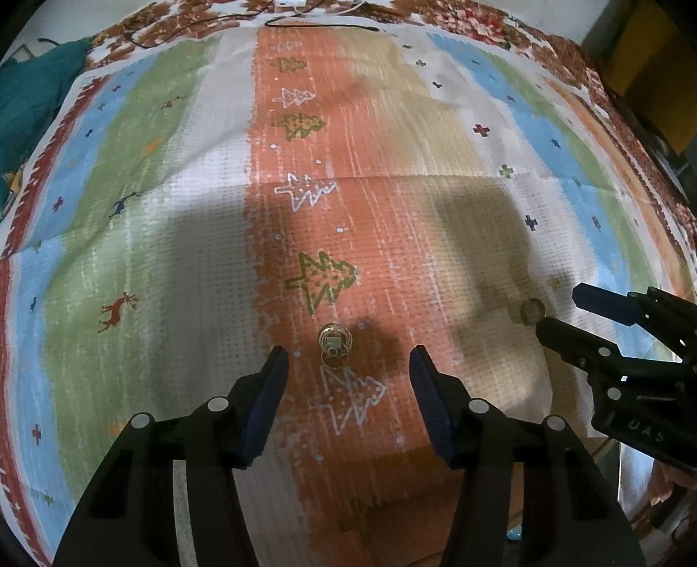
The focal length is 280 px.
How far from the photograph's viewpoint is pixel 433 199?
0.656ft

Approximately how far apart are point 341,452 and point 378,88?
1.081ft

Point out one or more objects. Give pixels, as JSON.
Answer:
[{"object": "small gold stone-set ring", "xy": [334, 341]}]

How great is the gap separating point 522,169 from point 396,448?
0.28m

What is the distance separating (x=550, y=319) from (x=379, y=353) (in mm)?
104

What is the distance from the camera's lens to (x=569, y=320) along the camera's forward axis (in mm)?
179

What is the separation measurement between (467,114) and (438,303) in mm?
233

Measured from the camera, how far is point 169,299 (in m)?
0.15

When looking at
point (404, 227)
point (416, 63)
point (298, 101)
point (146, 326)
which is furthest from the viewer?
point (416, 63)

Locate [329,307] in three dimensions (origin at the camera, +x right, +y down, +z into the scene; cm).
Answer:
(-1.1, 1.4, 16.0)

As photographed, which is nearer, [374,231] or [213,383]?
[213,383]

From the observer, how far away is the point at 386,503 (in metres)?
0.12

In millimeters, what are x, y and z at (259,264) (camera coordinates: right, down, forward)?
(-54, -12, 164)

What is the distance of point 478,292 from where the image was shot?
0.580 ft

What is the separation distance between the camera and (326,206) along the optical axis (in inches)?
7.25

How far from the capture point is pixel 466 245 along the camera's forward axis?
0.625 feet

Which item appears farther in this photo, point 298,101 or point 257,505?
point 298,101

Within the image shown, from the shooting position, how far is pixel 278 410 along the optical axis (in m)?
0.13
